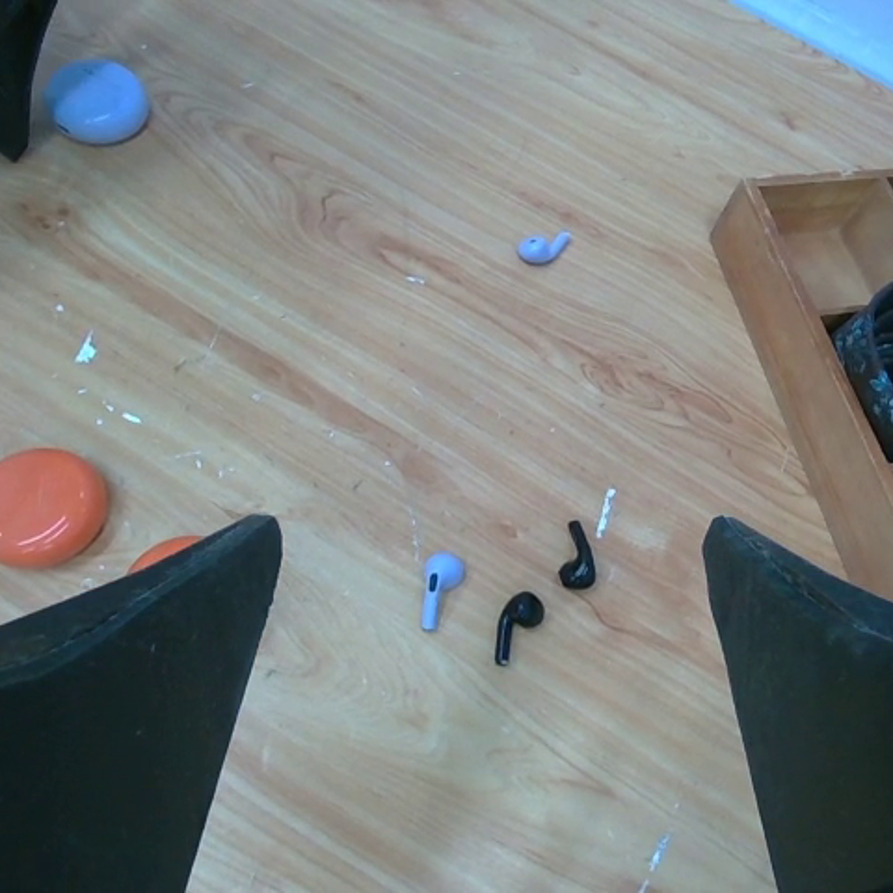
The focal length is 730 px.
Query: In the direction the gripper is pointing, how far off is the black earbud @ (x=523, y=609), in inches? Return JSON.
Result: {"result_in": 2.5}
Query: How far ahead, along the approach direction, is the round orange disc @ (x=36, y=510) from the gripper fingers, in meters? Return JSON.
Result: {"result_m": 0.080}
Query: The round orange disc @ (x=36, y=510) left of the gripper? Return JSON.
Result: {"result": true}
